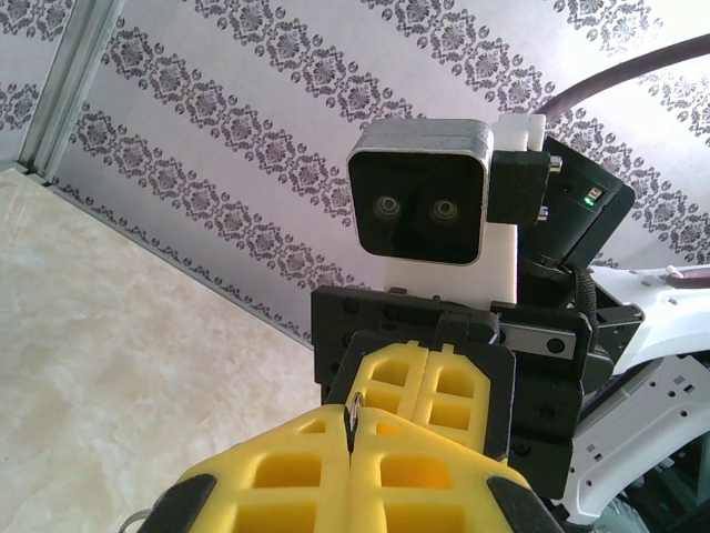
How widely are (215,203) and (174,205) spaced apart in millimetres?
68

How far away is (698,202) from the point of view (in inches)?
25.77

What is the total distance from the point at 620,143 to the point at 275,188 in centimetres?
51.3

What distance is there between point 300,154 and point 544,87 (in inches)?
14.08

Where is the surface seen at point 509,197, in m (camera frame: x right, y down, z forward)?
(0.049, -0.022, 0.132)

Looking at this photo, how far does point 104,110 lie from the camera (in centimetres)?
64.3

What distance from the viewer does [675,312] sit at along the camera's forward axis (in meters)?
0.28

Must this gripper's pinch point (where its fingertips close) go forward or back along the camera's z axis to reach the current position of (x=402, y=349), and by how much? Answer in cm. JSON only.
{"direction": "forward", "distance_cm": 4.4}

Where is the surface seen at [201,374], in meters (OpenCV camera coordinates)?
(-0.168, 0.120, 0.501)

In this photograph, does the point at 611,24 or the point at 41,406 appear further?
the point at 611,24

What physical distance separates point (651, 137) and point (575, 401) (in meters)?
0.64

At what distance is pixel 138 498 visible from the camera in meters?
0.35

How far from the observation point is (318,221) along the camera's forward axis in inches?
27.29

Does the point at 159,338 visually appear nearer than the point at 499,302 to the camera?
No

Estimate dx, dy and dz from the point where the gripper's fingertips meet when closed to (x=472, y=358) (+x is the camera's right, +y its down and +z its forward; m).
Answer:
(0.037, -0.008, 0.038)

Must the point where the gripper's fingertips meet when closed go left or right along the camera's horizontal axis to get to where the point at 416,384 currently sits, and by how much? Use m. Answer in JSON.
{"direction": "right", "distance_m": 0.019}

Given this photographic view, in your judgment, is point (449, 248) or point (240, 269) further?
point (240, 269)

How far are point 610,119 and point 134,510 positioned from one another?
0.73 m

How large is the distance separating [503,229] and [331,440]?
0.10 m

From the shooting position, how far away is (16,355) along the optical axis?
0.39m

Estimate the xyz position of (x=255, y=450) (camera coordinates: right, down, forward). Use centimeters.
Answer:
(-1.5, 3.0, 7.2)

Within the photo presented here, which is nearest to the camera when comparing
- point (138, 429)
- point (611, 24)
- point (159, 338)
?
point (138, 429)

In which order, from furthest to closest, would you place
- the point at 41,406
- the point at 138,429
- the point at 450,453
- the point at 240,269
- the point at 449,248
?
the point at 240,269, the point at 138,429, the point at 41,406, the point at 449,248, the point at 450,453

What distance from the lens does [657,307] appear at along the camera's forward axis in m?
0.28

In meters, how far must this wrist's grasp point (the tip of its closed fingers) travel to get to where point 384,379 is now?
0.04

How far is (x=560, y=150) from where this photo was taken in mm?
195

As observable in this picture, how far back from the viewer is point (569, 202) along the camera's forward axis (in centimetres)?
20.1
